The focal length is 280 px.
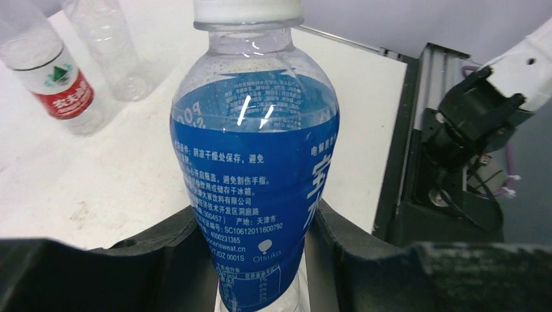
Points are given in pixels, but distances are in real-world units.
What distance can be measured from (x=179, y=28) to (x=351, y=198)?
18.80 inches

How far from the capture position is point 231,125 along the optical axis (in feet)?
0.232

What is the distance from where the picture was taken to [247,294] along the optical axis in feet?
0.334

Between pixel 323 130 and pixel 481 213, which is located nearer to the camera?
pixel 323 130

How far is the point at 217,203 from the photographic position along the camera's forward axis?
0.264 ft

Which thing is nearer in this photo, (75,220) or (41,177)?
(75,220)

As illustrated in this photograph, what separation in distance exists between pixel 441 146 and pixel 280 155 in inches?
16.19

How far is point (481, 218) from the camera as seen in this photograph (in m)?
0.391

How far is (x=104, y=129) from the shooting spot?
423 millimetres

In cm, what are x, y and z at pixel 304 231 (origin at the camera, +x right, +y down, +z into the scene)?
(1.0, 2.5, 9.8)

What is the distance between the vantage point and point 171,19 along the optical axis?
1.934 feet

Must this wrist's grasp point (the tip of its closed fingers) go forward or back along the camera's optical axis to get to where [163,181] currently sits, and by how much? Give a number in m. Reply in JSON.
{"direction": "forward", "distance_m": 0.236}

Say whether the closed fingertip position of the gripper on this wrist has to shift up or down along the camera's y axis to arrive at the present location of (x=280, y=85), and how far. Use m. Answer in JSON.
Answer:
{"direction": "up", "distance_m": 0.036}

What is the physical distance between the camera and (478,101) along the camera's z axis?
0.322 m

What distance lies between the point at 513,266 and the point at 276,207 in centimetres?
5.6

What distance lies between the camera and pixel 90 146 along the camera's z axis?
1.330 feet

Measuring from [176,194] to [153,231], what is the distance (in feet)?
1.009

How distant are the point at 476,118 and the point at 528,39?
90mm

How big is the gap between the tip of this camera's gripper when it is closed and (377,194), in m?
0.302

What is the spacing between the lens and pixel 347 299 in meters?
0.060

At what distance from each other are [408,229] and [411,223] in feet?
0.036

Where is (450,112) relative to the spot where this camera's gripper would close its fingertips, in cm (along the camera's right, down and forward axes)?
(22.7, -7.6, 20.1)

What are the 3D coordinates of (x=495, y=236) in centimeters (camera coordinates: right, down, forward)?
(29.9, 10.5, 37.7)

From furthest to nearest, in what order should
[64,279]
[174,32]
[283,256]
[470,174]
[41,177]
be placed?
[174,32] > [470,174] > [41,177] > [283,256] > [64,279]

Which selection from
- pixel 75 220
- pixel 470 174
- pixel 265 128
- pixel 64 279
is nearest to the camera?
pixel 64 279

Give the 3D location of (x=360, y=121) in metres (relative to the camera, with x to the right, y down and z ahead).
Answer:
(0.148, -0.066, 0.481)

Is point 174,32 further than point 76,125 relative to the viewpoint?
Yes
